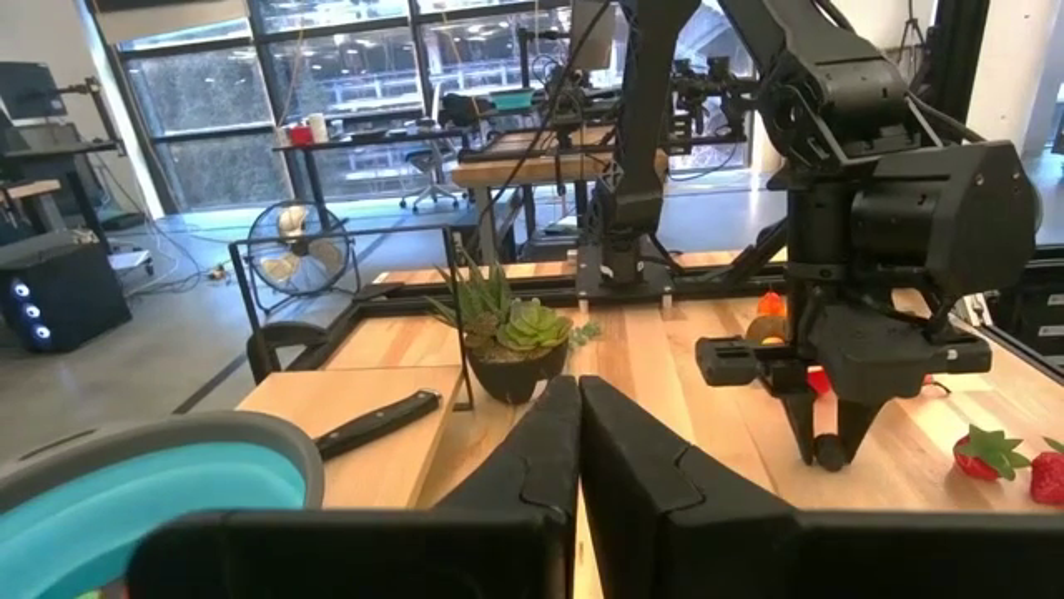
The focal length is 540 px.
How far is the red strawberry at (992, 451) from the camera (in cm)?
38.9
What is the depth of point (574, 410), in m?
0.086
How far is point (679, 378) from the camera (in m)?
0.534
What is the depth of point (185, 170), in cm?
431.1
